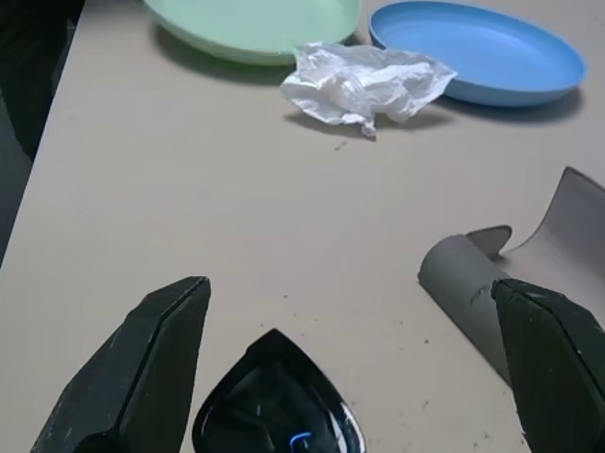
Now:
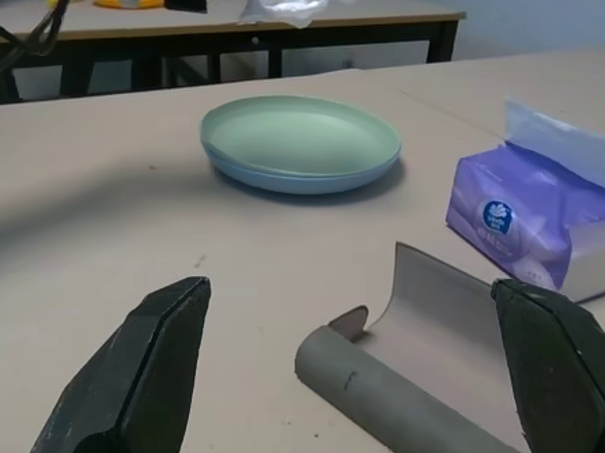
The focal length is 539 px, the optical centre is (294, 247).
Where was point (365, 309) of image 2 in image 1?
[508, 230]
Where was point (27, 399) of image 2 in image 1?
[156, 230]
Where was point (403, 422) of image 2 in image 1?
hidden
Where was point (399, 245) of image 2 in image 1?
[568, 171]
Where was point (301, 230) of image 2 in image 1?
[451, 139]
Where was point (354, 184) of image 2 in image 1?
[521, 103]
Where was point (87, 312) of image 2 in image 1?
[223, 166]
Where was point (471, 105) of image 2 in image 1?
out of view
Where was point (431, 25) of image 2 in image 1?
out of view
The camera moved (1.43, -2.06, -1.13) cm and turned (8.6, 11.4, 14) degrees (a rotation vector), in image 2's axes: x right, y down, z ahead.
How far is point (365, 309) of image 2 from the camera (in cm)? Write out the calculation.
In image 1: (508, 230)
Lens distortion: small
Corrected for the turn = (508, 230) rotated by (-8.6, -11.4, -14) degrees = (392, 273)
Shift in y = 273 − 309 = -36 px
Pixels from centre = 273 − 247 = 26 px
Depth = (focal length × move down − pixels from centre × move ahead) / shift = (539 × (-2.06) − 26 × (-1.13)) / (-36) = (-1110.34 − (-29.38)) / (-36) = -1080.96 / (-36) = 30.0 cm
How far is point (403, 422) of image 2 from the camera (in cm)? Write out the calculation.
In image 1: hidden, so can't triangulate
Depth by eye ≈ 24.0 cm
